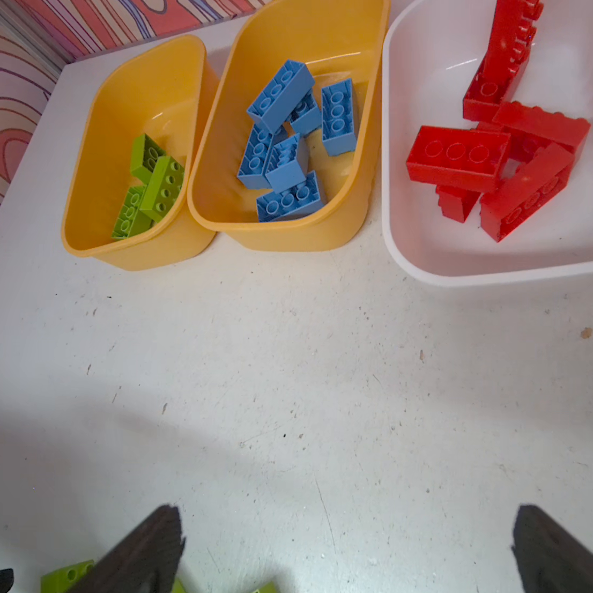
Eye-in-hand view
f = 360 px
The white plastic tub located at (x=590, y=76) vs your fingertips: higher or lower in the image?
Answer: Higher.
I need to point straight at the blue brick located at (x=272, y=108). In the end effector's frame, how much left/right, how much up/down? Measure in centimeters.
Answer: Left: 6.3cm and up: 10.0cm.
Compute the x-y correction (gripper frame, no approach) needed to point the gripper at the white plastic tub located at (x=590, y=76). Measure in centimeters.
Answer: Right: 19.6cm and up: 11.9cm.
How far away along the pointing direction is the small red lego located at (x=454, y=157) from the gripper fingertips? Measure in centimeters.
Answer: About 21.2cm.
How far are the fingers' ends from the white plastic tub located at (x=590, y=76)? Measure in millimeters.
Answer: About 352mm.
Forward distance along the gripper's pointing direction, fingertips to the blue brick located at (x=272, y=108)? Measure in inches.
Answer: About 12.9in.
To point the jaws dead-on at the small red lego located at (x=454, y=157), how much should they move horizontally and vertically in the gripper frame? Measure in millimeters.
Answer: Right: 81mm and up: 68mm.
